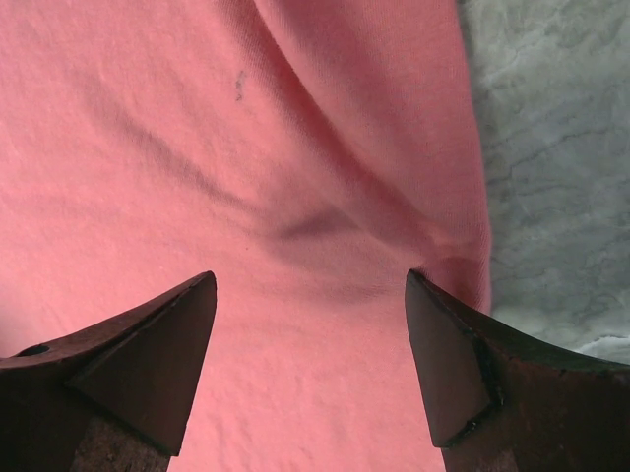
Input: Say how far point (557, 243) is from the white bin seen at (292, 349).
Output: No white bin visible
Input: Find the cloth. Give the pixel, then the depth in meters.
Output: (295, 178), 0.150 m
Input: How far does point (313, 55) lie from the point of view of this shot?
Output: 0.125 m
